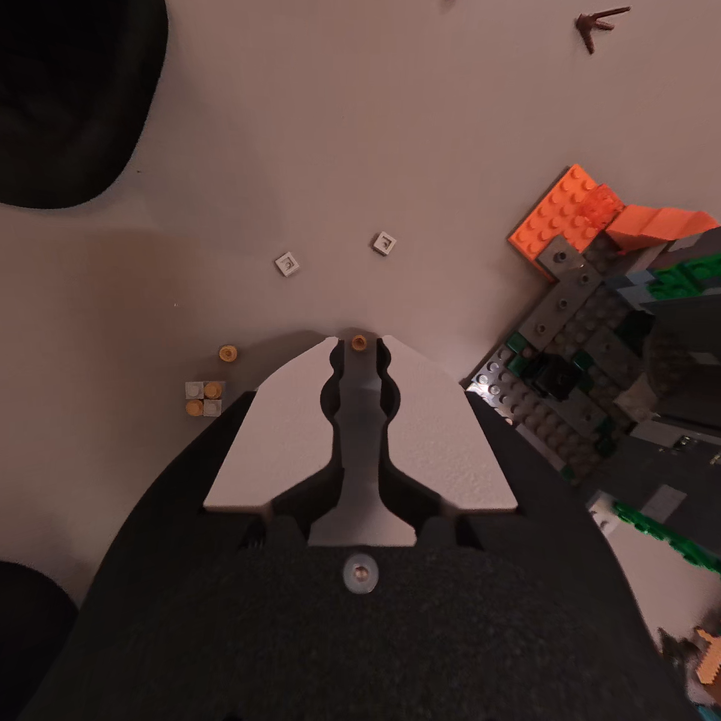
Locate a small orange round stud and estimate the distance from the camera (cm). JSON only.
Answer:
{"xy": [359, 342], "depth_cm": 14.9}

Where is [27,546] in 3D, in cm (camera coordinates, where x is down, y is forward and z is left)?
(8.9, 14.4, 15.9)

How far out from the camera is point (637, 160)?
0.153 metres

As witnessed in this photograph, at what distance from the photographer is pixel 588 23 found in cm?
14.2

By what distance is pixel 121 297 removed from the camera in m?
0.141

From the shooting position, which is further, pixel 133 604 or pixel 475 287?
pixel 475 287

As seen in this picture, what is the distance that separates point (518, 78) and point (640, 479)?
0.197 metres

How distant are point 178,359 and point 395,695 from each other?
5.76 inches

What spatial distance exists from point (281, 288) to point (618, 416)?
0.183m

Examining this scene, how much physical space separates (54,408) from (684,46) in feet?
1.156

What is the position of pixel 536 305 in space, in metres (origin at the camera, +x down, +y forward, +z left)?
(-0.028, 0.151, -0.088)

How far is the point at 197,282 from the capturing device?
14.3cm

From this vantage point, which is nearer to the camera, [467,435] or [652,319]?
[467,435]

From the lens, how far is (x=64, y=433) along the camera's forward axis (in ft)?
0.468

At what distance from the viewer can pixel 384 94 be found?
143 mm

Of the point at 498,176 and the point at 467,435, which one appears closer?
the point at 467,435

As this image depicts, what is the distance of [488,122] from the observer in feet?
0.482

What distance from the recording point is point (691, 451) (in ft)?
0.420
